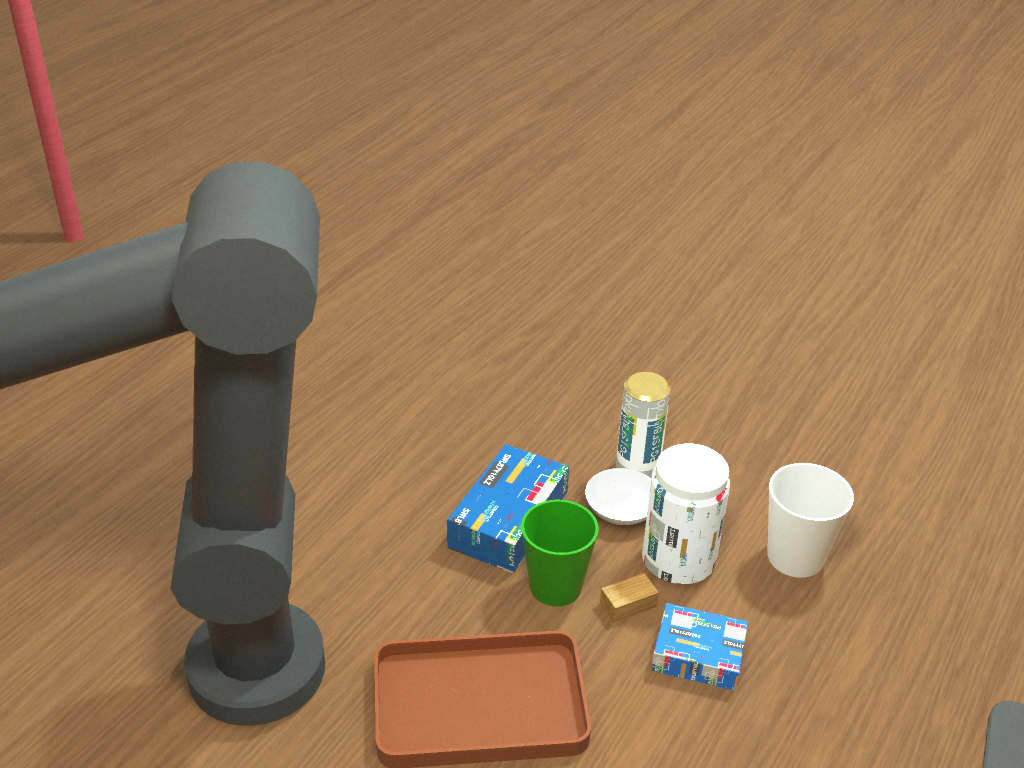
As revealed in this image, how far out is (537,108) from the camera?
88.31 inches

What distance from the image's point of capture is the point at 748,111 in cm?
225.3

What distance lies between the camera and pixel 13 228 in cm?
188.3

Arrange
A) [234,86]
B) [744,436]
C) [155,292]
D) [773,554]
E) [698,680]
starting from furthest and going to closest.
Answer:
1. [234,86]
2. [744,436]
3. [773,554]
4. [698,680]
5. [155,292]

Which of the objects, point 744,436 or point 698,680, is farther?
point 744,436

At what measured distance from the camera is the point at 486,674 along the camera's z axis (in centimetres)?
124.1

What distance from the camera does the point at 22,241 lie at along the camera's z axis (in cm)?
185.5

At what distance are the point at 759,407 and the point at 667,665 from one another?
0.459 m

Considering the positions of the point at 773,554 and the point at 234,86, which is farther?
the point at 234,86

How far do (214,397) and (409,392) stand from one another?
62.5 centimetres

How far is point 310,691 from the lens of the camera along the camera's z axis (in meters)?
1.207

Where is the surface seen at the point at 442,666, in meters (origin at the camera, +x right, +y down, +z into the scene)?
(-0.070, 0.286, 1.247)

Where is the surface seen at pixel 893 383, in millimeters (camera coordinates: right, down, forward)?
(505, -1, 1632)

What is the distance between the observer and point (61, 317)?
0.914 meters

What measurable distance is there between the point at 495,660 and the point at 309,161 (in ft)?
3.586

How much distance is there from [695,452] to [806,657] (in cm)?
23.8

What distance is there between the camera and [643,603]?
1304 mm
